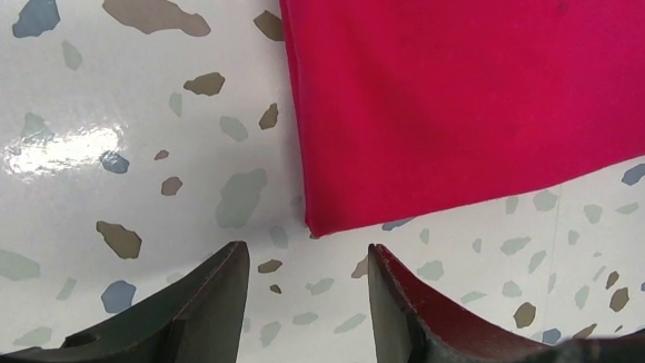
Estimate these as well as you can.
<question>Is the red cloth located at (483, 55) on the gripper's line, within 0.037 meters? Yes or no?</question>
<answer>No.</answer>
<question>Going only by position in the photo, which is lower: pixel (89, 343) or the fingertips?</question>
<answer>Pixel (89, 343).</answer>
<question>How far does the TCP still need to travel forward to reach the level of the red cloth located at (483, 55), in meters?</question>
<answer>0.066 meters.</answer>
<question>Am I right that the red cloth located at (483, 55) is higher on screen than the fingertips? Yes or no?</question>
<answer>Yes.</answer>
